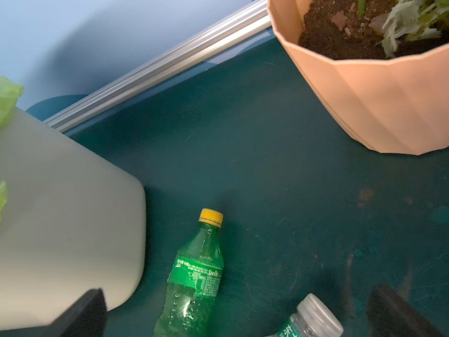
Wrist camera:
[INFO] the white cap at <314, 311>/the yellow cap at <212, 217> closer to jaws: white cap
[INFO] the green Sprite bottle from gripper fingertips (inches): 9
